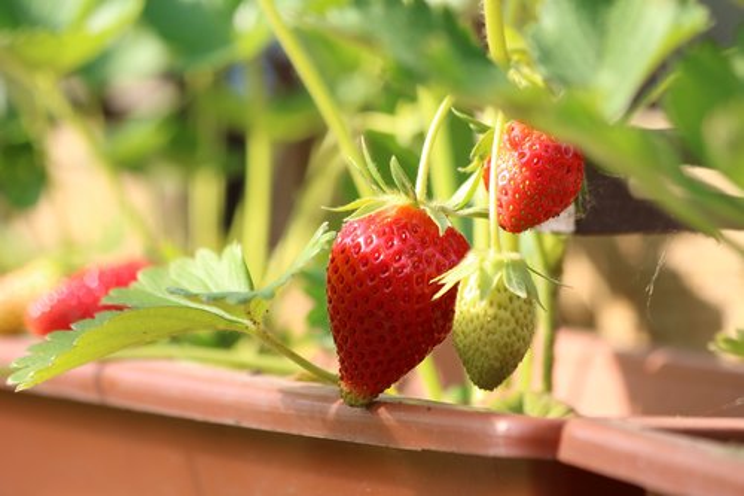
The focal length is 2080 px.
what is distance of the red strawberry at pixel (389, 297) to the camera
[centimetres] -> Roughly 39.1 centimetres from the viewpoint.
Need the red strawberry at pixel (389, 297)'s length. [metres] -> I'd guess 0.039 metres.
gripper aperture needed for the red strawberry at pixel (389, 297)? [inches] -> 1.0 inches
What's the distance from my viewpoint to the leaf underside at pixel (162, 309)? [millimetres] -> Around 396 millimetres.
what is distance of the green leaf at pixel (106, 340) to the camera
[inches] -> About 15.8 inches from the camera.
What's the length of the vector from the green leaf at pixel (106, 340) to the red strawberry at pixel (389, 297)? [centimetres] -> My estimate is 5.6 centimetres.
